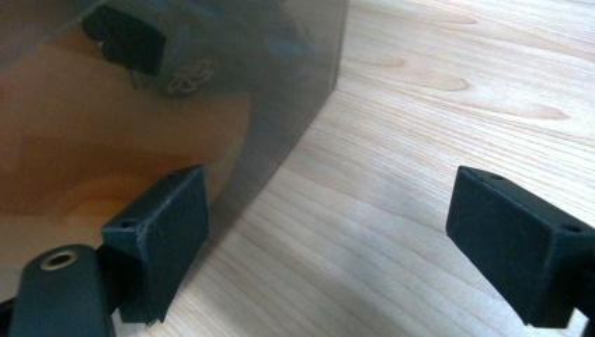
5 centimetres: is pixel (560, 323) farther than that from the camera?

Yes.

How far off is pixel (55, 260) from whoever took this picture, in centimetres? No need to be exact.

6

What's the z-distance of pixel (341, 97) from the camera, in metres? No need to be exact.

0.19

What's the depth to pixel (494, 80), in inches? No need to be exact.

7

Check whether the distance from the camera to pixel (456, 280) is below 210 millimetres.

Yes.

